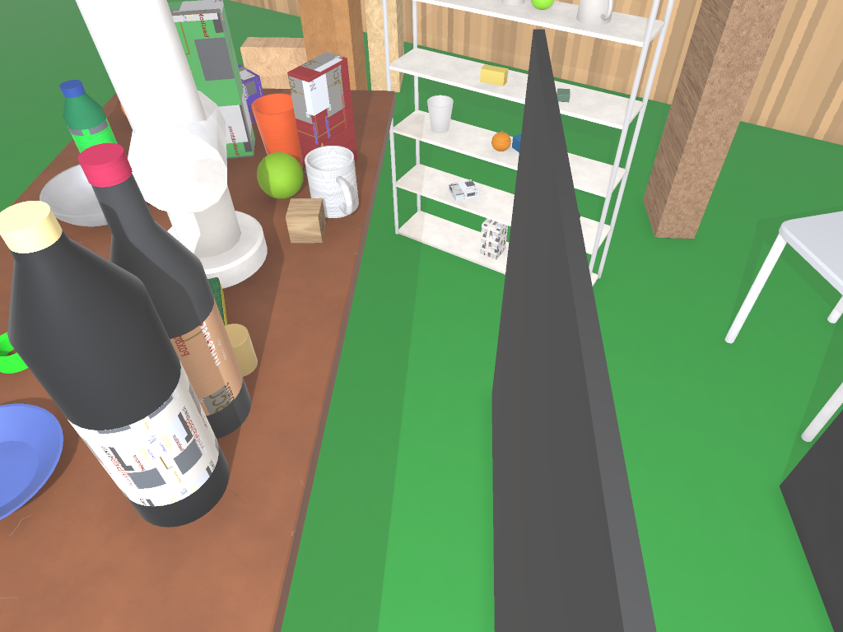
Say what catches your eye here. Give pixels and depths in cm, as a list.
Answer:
- ball [280, 175]: 85.0 cm
- cup [277, 125]: 86.9 cm

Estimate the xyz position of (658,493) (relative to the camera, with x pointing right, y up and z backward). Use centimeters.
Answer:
(62.2, -46.6, -158.2)

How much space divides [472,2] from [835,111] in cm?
202.3

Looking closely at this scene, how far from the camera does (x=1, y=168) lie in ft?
9.022

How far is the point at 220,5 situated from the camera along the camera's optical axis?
2.772 ft

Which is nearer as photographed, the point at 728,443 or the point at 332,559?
the point at 332,559

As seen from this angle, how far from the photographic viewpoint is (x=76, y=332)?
1.226 feet

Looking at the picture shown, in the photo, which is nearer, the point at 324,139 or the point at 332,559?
the point at 324,139

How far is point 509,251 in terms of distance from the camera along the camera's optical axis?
135.8cm

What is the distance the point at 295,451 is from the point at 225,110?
0.582m

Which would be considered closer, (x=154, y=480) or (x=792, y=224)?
(x=154, y=480)

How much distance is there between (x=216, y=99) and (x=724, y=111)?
168.7 cm

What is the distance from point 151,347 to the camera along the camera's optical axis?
1.375 feet

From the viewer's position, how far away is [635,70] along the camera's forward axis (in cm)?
307.3

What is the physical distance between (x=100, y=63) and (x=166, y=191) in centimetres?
356.6

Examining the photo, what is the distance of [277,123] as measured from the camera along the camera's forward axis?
0.867m

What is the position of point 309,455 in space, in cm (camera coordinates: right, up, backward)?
(-11.0, -13.7, -59.1)

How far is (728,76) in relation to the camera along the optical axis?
1.867m
